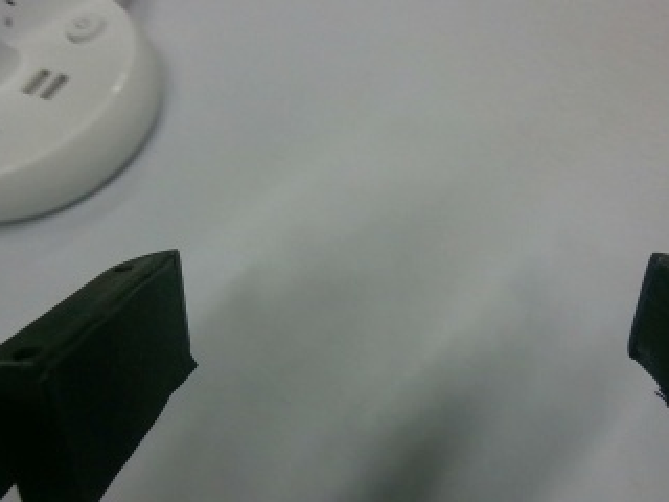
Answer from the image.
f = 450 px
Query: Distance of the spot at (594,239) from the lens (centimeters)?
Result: ~16.1 cm
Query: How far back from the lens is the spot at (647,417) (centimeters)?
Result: ~13.3 cm
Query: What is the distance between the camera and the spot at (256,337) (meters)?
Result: ~0.156 m
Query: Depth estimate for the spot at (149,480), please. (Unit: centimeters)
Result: ~13.8 cm
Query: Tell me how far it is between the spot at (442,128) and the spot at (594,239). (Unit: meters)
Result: ~0.076 m
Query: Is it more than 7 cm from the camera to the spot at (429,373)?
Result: yep
